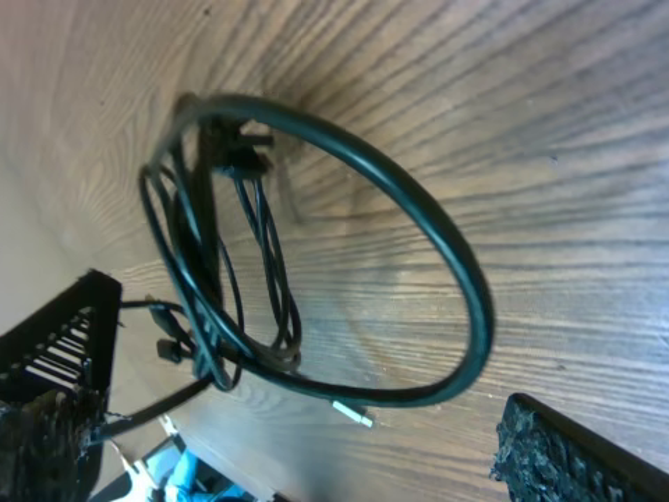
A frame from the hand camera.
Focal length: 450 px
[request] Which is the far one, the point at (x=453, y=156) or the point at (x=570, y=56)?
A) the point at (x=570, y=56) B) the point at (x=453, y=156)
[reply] B
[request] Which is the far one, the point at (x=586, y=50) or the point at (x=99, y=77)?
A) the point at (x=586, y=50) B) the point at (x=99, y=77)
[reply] B
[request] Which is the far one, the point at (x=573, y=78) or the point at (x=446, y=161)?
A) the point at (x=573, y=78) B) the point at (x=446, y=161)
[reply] B
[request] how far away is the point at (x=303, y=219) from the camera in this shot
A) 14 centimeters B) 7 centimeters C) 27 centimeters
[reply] C
